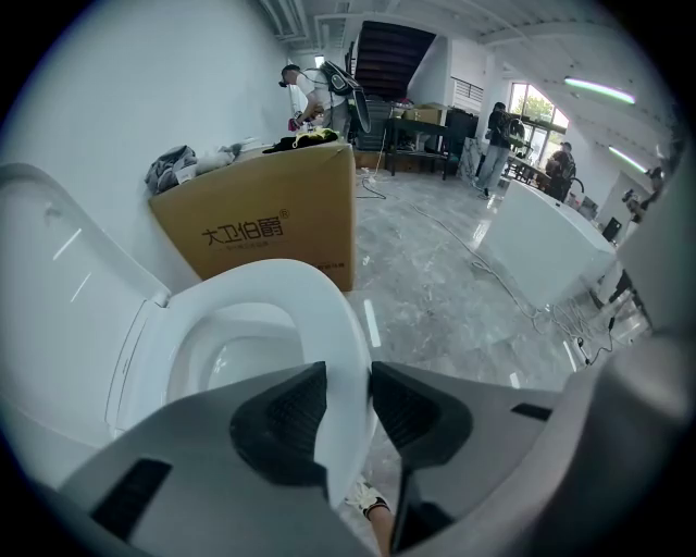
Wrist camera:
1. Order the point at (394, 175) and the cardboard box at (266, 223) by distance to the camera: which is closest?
The cardboard box at (266, 223).
